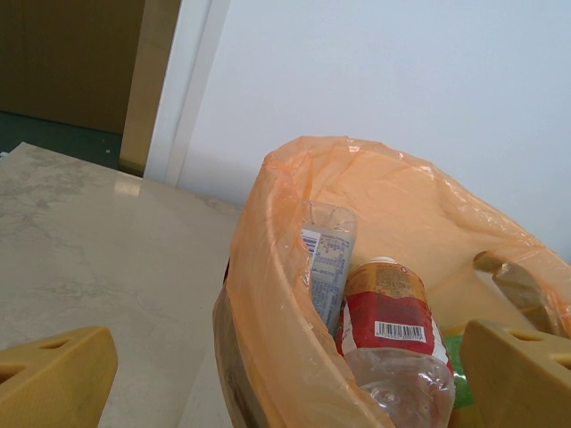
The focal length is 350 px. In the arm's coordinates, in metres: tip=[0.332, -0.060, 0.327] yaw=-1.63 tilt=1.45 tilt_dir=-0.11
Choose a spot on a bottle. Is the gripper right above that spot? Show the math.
Bottle: at (389, 339)
Where the gripper would land: below the picture
Gap right in the picture ≈ 0.075 m
Gap up in the picture ≈ 0.051 m
Picture right, in the arm's axes = (cos(yaw), sin(yaw)) = (cos(-1.63), sin(-1.63)) = (-0.059, -0.998)
Picture up, in the arm's axes = (-sin(yaw), cos(yaw)) = (0.998, -0.059)
Move = gap right × picture right + gap up × picture up = 0.075 × (-0.059, -0.998) + 0.051 × (0.998, -0.059) = (0.046, -0.078) m
New position = tip + move = (0.332, -0.060) + (0.046, -0.078) = (0.378, -0.138) m
Distance to move = √(0.046² + (-0.078)²) = 0.091 m
Lined up (within 0.02 m)? 0.091 ≥ 0.02, so no
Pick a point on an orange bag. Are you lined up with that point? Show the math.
Orange bag: at (483, 267)
Where the gripper would land: below the picture
Gap right in the picture ≈ 0.209 m
Gap up in the picture ≈ 0.167 m
Picture right, in the arm's axes = (cos(yaw), sin(yaw)) = (cos(-1.63), sin(-1.63)) = (-0.059, -0.998)
Picture up, in the arm's axes = (-sin(yaw), cos(yaw)) = (0.998, -0.059)
Move = gap right × picture right + gap up × picture up = 0.209 × (-0.059, -0.998) + 0.167 × (0.998, -0.059) = (0.154, -0.218) m
New position = tip + move = (0.332, -0.060) + (0.154, -0.218) = (0.486, -0.278) m
Distance to move = √(0.154² + (-0.218)²) = 0.267 m
Lined up (within 0.02 m)? 0.267 ≥ 0.02, so no
